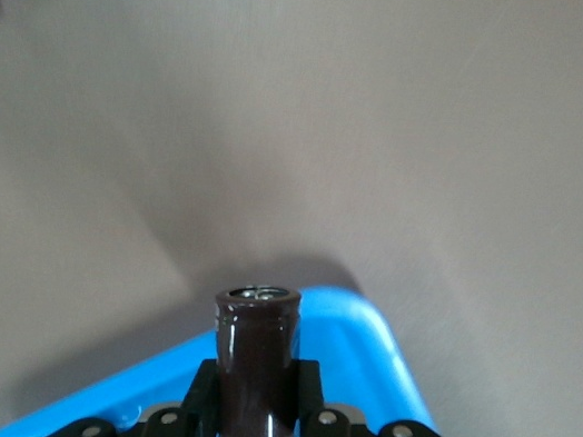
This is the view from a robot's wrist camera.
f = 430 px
Quick one: depth of the glossy dark-brown cylindrical electrolytic capacitor located at <257, 397>? Roughly is fine.
Depth: 0.13 m.

Please report the distance between the lens and the surface at <95, 55>. Roughly is fine.
It's about 0.22 m away.

Measure the straight-line distance from the surface at <316, 133> to the glossy dark-brown cylindrical electrolytic capacitor located at <257, 397>. Roughly is fine.
Close to 0.14 m.

Depth estimate for the surface at <247, 86>, please. Roughly is fine.
It's 0.22 m away.

What's the camera's distance to the surface at <98, 15>? Roughly is fine.
Somewhere near 0.21 m.

How far is the surface at <178, 110> from where the picture was taken? Roughly is fine.
Approximately 0.22 m.

